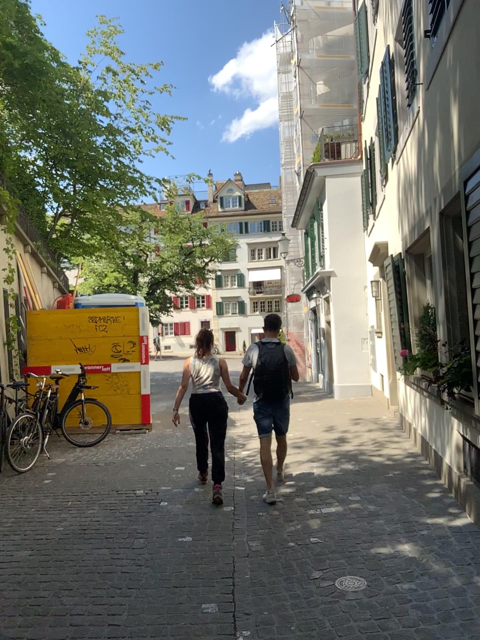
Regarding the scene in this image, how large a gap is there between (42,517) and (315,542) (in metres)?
2.36

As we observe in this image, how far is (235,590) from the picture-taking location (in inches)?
126

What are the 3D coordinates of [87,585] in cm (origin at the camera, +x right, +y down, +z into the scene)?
(-94, 164, 330)

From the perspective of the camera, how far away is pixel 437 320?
15.8 feet

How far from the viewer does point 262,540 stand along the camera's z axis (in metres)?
3.94

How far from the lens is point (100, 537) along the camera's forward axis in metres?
4.09

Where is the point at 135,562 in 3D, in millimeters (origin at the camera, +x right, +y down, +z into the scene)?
(-713, 1645, 3613)

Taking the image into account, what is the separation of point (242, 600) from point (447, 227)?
10.2 ft

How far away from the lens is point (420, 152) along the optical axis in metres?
4.90

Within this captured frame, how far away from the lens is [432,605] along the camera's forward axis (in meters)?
2.83

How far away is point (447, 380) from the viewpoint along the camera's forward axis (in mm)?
4125

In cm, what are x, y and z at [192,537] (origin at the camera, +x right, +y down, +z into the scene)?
(-37, 165, 404)

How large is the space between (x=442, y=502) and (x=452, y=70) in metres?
3.29

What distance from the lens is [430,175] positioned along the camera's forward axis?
4559 mm

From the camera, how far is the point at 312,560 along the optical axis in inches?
139
